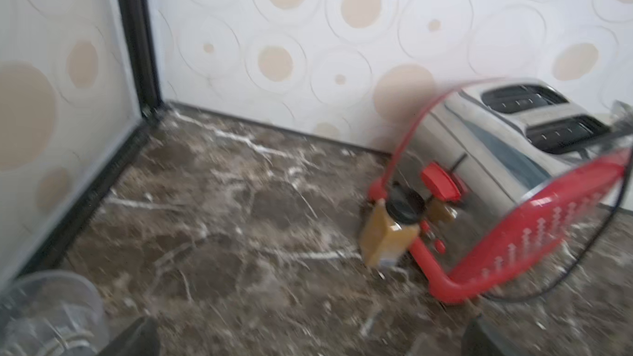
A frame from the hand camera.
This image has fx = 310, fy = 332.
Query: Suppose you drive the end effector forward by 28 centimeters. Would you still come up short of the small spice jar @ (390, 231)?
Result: no
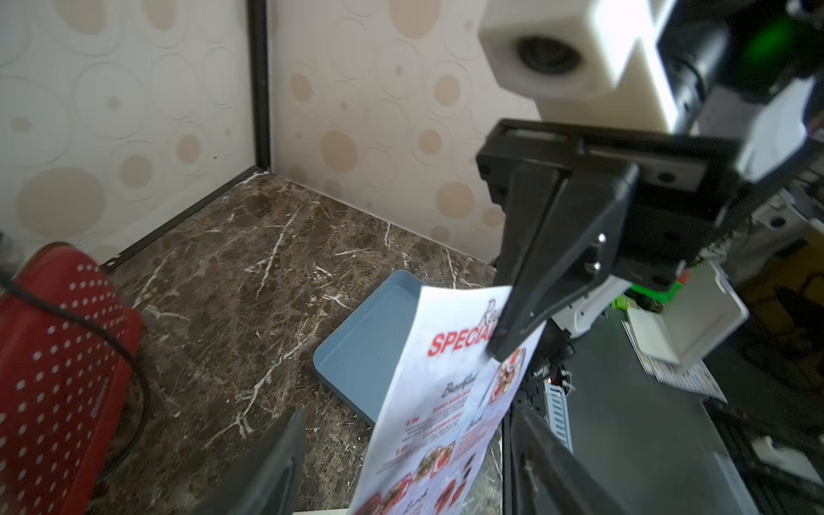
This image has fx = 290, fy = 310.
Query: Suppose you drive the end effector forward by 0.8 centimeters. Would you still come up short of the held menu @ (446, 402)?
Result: yes
